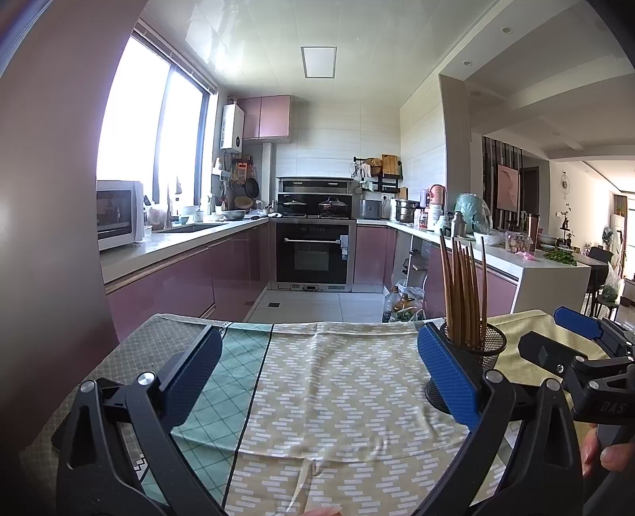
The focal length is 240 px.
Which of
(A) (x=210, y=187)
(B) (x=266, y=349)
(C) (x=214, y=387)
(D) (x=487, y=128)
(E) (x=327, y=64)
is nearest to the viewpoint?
(C) (x=214, y=387)

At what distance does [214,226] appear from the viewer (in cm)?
169.6

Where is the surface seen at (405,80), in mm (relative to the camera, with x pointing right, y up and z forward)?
(873, 1790, 1894)

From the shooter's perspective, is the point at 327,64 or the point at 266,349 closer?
the point at 266,349

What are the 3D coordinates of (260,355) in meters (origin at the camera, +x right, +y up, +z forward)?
(-0.092, -0.153, 0.352)

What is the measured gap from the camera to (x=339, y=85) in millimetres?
2185

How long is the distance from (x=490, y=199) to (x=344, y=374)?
12.414ft

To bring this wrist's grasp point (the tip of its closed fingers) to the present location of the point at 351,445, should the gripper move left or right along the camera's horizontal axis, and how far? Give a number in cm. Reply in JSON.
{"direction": "right", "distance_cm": 3.3}

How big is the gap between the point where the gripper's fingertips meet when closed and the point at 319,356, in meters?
0.254

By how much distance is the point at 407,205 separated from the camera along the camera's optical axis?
2.156 meters

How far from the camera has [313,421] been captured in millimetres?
231

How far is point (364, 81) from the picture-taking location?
6.736 ft

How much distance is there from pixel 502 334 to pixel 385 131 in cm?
313.6

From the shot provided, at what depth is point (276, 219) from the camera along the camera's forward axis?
2.463m

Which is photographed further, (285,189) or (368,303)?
(285,189)

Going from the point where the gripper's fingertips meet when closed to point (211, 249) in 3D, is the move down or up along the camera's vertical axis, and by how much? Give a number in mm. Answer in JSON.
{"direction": "up", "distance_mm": 77}

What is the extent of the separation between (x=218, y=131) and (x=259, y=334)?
2480 mm

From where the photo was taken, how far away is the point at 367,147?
2828 mm

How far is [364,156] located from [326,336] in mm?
2868

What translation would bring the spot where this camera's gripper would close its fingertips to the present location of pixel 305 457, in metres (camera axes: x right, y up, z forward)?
(-0.013, -0.160, 0.048)

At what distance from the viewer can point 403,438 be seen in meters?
0.200

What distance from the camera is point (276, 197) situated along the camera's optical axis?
291.8 centimetres

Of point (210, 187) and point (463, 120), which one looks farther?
point (210, 187)

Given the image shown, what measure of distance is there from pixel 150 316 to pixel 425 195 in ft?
6.982

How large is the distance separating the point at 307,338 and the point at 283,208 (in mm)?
2350

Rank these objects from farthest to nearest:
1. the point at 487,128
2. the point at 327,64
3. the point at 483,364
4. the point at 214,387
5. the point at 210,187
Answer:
1. the point at 487,128
2. the point at 210,187
3. the point at 327,64
4. the point at 214,387
5. the point at 483,364

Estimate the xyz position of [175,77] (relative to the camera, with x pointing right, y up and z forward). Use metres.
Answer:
(-1.230, 1.535, 1.386)
